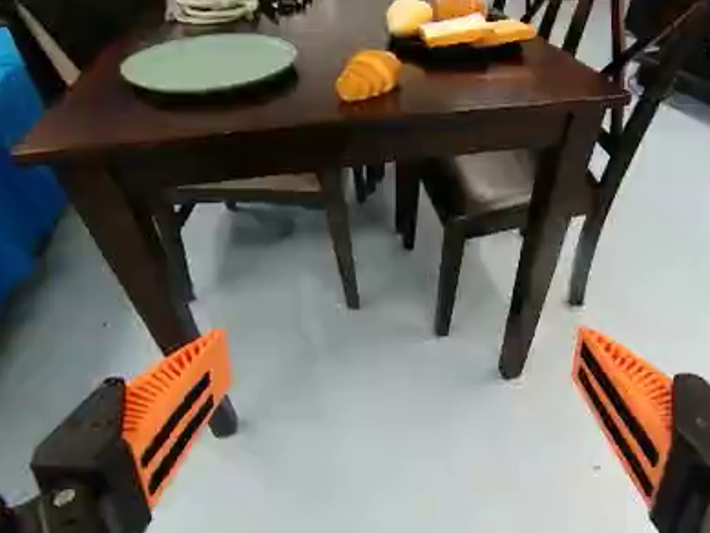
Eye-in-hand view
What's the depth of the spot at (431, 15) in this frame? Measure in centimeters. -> 78.1 cm
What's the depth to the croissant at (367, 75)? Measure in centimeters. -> 57.3 cm
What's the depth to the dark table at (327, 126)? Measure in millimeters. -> 556 mm
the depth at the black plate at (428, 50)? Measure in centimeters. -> 71.9 cm
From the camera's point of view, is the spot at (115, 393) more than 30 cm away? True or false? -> false
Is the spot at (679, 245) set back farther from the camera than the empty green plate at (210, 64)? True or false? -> true
